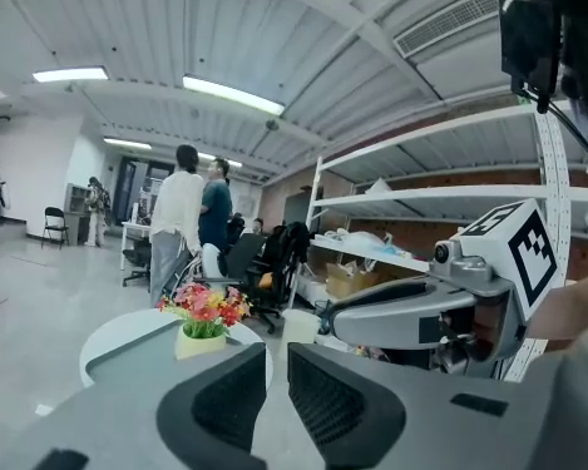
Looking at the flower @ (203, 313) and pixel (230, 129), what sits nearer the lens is the flower @ (203, 313).
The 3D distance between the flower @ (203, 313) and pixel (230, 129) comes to 13.4 feet.
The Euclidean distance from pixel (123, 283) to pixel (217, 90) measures 8.5 feet.
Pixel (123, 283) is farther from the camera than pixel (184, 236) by 2.1 feet.
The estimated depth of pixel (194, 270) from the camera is 3.6 feet.
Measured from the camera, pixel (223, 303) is 1.2 feet away.
